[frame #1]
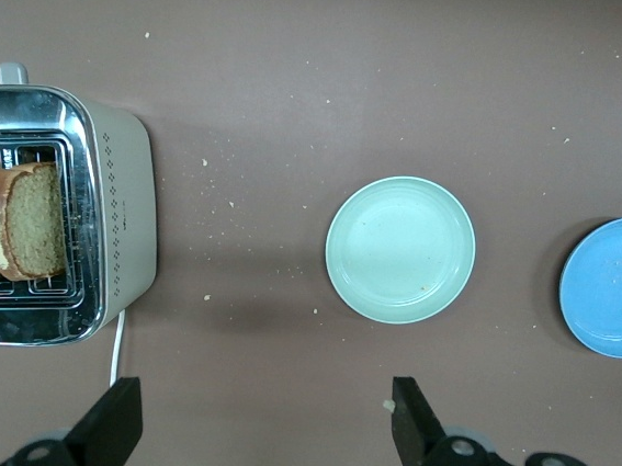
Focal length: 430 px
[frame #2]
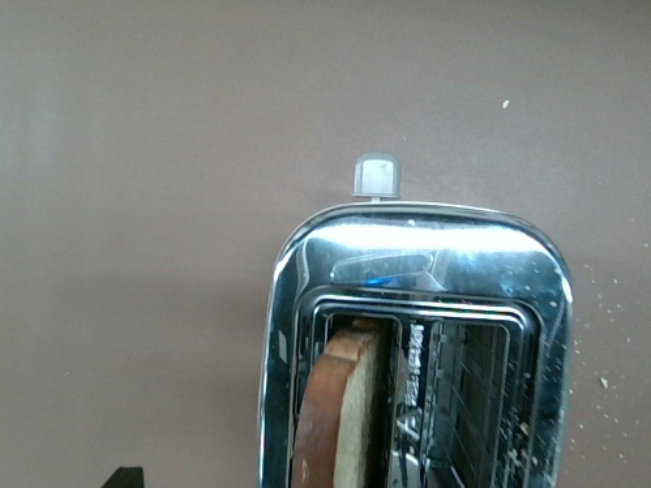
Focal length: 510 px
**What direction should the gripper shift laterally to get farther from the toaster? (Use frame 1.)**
Right.

